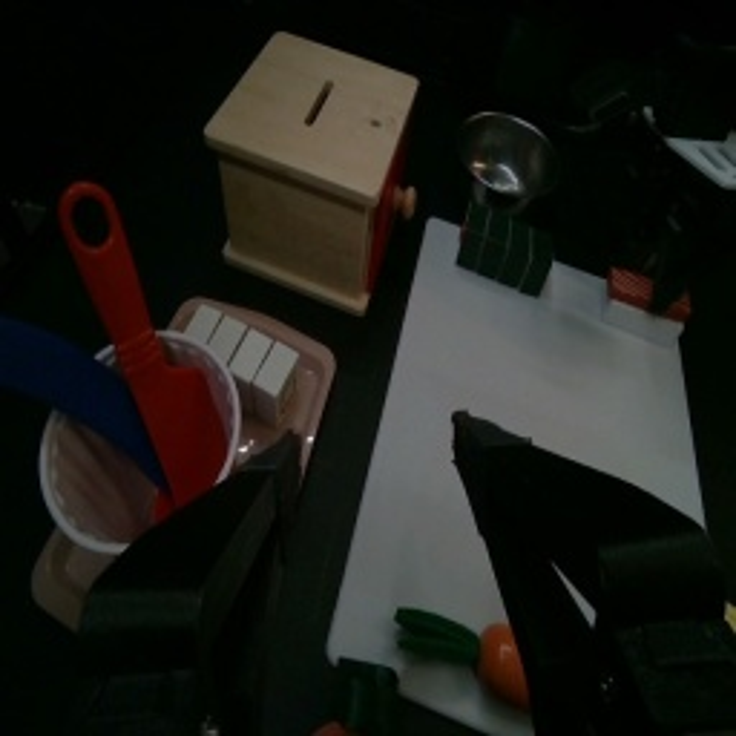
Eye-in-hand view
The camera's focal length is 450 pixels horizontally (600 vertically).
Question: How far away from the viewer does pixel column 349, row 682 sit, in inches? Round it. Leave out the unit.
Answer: 10

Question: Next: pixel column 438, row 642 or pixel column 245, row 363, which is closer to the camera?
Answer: pixel column 438, row 642

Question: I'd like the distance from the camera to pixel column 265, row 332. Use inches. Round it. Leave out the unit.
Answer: 15

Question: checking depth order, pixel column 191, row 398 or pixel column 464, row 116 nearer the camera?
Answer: pixel column 191, row 398

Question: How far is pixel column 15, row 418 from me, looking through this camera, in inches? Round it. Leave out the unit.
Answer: 13

